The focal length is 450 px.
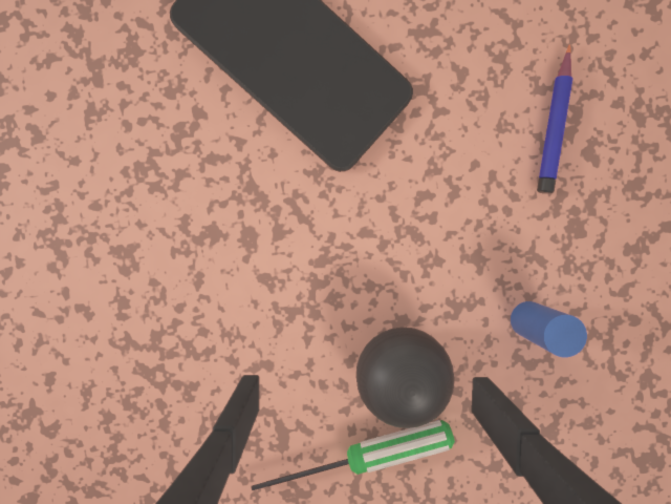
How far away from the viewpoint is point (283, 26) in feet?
0.903

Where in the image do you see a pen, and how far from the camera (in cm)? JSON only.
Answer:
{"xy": [556, 127], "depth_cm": 27.6}

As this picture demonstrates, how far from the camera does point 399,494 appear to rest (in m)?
0.297

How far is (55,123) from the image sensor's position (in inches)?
11.27

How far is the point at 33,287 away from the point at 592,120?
1.224 ft

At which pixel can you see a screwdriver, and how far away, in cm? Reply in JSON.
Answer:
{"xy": [386, 450], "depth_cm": 27.7}

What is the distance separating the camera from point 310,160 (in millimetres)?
287

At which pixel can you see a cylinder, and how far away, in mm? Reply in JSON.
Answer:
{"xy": [549, 329], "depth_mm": 244}

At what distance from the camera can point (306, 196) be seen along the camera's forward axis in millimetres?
288

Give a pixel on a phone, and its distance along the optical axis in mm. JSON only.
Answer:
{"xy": [301, 69], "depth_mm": 276}

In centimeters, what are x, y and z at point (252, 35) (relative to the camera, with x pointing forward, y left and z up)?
(27.6, 5.1, 13.2)

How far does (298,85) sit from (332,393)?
19.6 cm

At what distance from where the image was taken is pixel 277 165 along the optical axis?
0.943ft

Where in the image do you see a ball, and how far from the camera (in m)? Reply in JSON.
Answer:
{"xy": [405, 377], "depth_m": 0.237}

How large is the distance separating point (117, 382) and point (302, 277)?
0.454 feet

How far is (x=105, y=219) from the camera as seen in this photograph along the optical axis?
0.289m

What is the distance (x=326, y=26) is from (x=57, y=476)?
1.101 ft

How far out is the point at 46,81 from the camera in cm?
28.5

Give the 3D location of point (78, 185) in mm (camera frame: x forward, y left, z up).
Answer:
(288, 164, 42)
